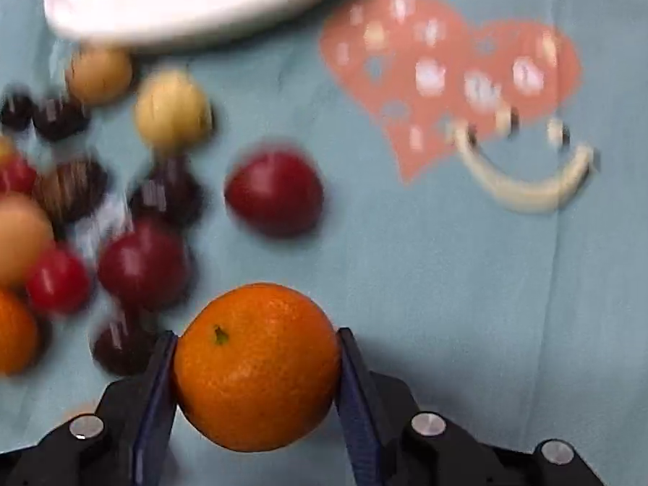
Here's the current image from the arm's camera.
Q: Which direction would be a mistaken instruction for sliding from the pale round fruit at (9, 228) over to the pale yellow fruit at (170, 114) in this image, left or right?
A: left
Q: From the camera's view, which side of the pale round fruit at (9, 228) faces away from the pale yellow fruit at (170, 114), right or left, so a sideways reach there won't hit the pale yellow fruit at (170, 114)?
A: left
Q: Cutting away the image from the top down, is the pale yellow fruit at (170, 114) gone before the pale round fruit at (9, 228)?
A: yes
